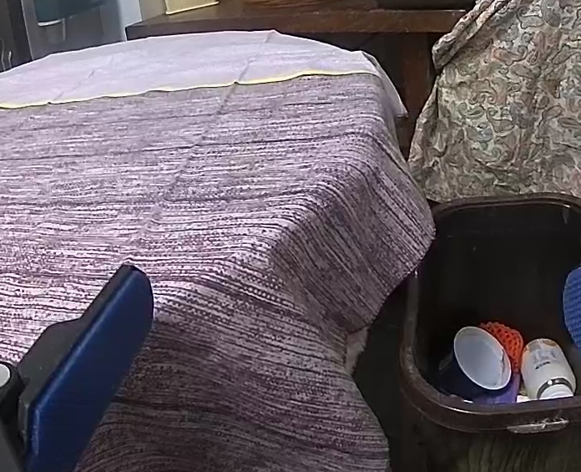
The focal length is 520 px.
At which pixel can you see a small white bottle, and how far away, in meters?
[548,369], 0.577 meters

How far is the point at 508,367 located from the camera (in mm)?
600

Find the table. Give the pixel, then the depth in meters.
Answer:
(158,167), 0.384 meters

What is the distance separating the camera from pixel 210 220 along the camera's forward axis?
0.309 meters

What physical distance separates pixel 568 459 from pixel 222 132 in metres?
0.462

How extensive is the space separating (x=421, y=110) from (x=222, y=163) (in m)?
0.611

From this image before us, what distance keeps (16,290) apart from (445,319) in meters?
0.516

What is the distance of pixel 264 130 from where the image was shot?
418mm

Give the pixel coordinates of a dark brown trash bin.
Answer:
[504, 434]

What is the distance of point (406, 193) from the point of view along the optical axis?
0.393 metres

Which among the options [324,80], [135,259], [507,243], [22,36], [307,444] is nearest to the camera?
[135,259]

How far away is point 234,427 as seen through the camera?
0.309 m

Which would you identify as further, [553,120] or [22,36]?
[22,36]

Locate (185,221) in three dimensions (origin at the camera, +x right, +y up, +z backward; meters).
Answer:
(-0.064, 0.007, -0.313)

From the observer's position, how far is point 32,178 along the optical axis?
0.398m

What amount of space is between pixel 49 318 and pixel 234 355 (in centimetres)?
10.0

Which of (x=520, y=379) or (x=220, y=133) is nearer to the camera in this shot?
(x=220, y=133)

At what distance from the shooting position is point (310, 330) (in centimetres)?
30.4

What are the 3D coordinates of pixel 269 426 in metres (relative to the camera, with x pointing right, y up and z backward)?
(-0.016, -0.122, -0.311)

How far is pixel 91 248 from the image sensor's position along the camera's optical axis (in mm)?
296
